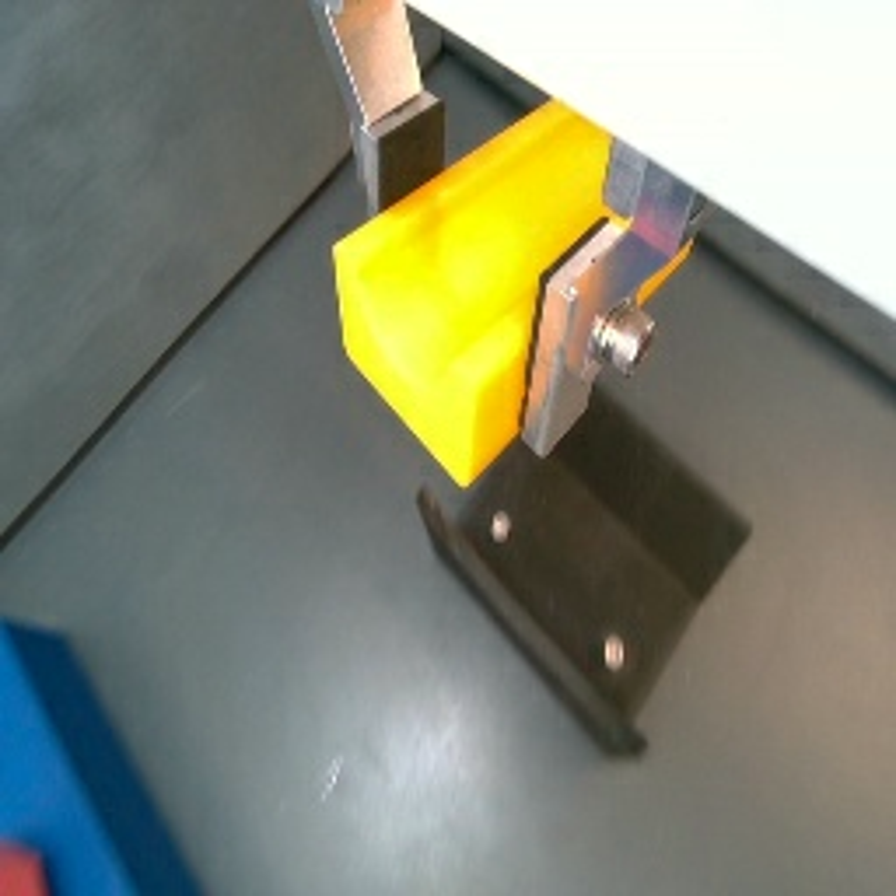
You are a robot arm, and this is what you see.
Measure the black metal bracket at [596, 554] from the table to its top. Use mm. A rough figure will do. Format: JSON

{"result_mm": 65}

